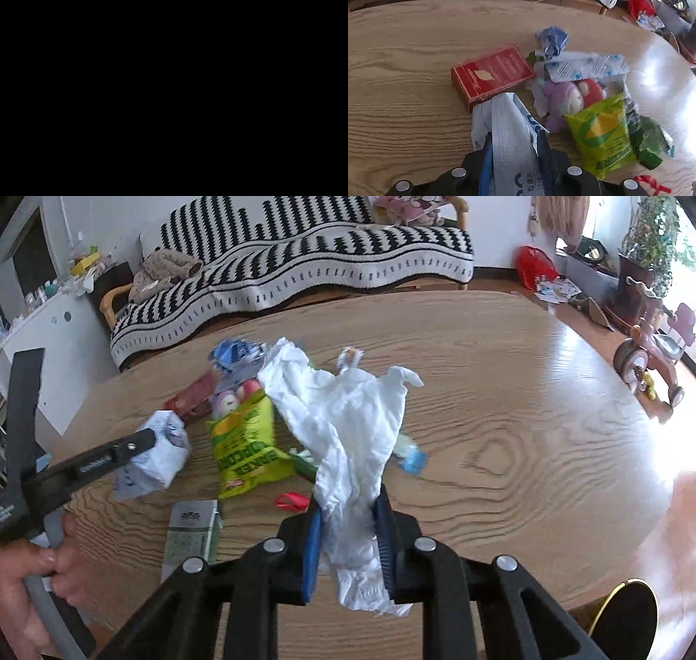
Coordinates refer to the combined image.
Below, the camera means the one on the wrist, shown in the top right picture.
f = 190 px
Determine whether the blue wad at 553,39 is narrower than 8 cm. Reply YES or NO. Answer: YES
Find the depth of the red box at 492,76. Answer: 21.0 cm
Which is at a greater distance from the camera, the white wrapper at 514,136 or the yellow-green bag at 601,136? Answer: The yellow-green bag
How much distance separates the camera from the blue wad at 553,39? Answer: 20.2 cm
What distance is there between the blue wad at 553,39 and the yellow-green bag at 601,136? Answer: 11.6 cm
